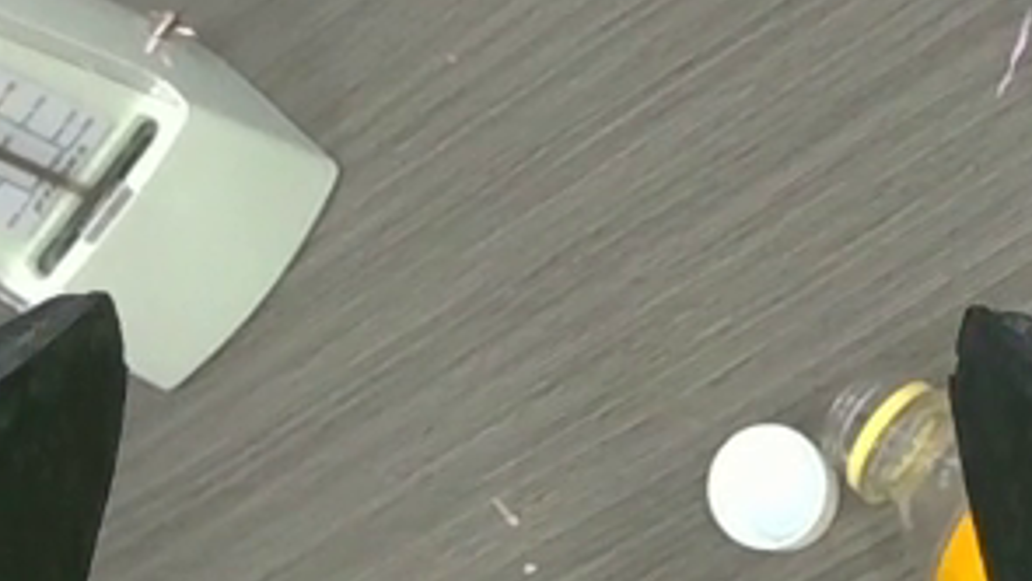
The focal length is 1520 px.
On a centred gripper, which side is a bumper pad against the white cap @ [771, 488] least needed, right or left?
left
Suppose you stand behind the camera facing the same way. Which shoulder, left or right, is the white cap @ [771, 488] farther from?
left
